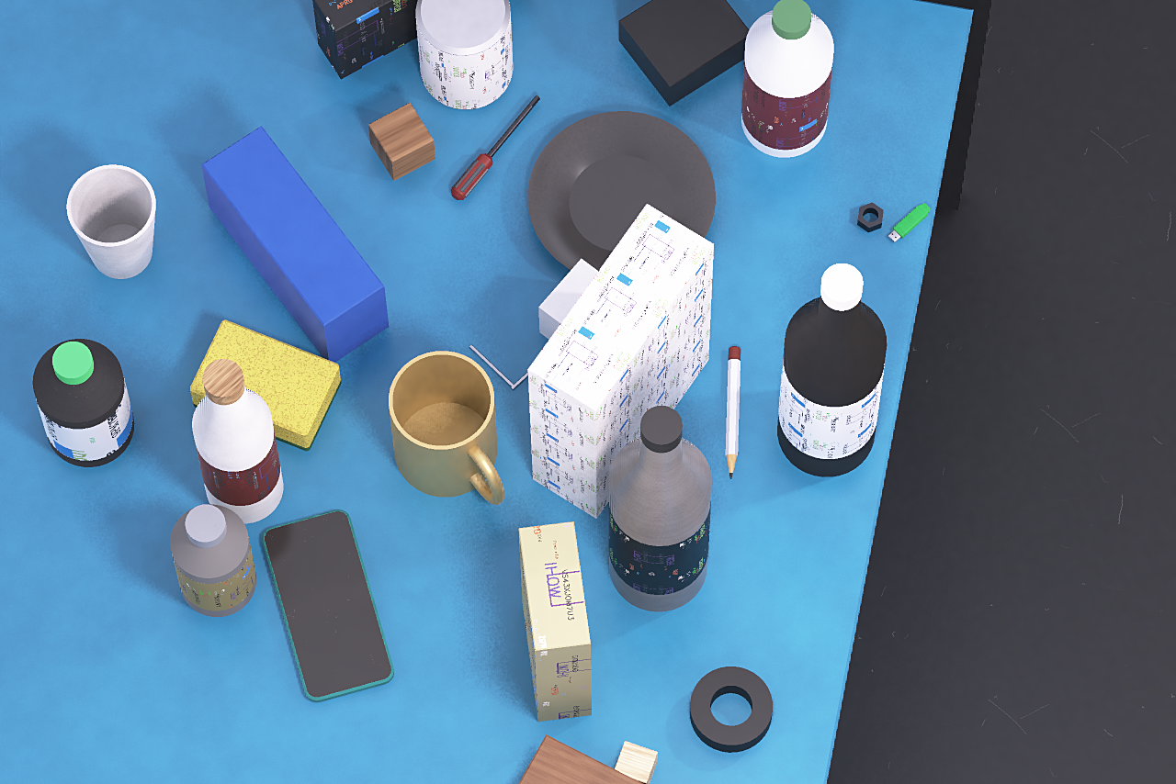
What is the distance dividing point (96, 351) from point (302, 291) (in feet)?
0.548

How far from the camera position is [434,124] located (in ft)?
13.148

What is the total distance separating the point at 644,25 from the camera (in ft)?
13.108

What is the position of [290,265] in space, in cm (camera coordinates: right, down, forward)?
(-22.9, -9.7, 387.1)

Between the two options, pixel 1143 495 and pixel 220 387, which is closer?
pixel 220 387

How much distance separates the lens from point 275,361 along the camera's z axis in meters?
3.894

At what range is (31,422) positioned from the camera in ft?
12.850

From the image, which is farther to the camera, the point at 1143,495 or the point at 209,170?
the point at 1143,495

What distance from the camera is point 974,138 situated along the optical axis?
4731 millimetres

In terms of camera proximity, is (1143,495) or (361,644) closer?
(361,644)

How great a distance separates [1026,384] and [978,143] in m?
0.246

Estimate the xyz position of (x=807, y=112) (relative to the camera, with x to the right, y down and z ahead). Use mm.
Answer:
(171, -218, 3923)

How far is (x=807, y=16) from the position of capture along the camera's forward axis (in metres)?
3.831

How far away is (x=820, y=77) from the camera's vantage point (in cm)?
387.8

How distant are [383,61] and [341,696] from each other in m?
0.534

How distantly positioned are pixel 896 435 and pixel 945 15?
0.675 m

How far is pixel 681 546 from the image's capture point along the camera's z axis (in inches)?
146.79
